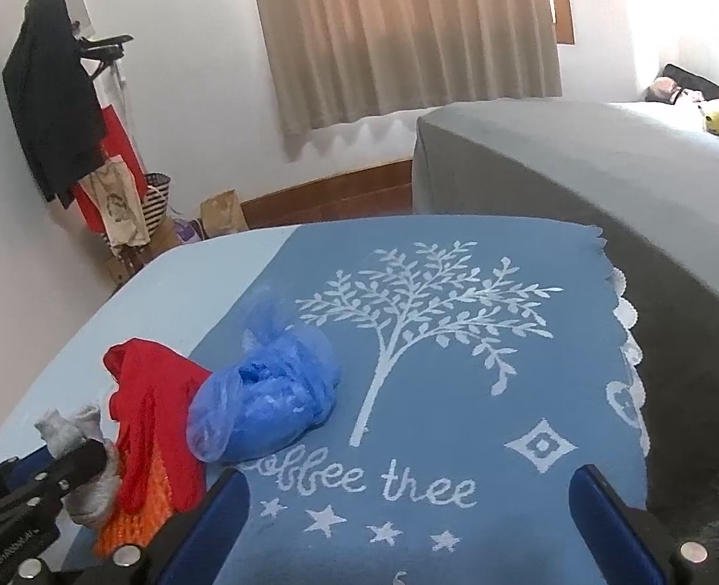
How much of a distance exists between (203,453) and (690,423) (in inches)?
21.75

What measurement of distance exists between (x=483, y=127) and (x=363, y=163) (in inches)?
43.43

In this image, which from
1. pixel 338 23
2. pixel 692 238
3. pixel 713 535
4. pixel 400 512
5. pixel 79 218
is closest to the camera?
pixel 713 535

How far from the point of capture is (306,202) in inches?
85.57

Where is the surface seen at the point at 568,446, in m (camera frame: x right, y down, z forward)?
(0.098, 0.071, 0.161)

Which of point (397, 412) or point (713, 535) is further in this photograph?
point (397, 412)

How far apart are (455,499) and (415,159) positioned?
1644 mm

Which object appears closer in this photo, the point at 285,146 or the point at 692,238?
the point at 692,238

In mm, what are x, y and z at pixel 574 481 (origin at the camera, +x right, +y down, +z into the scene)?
(61, 53, 93)

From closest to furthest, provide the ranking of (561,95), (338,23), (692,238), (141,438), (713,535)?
(713,535)
(141,438)
(692,238)
(338,23)
(561,95)

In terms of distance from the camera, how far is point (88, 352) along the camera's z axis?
377 millimetres

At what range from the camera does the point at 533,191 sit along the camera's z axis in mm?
770

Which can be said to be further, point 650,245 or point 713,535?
point 650,245

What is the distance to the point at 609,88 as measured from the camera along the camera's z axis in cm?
196.6

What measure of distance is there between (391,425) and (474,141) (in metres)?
1.027

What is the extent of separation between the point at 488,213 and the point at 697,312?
2.402ft

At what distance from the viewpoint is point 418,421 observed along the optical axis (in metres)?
0.199

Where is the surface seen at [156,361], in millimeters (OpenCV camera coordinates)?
(-138, 41, 243)

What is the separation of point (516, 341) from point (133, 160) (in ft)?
5.089

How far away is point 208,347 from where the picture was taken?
312mm

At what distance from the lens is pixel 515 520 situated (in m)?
0.138

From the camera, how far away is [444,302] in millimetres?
284

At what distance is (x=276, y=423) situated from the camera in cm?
19.5
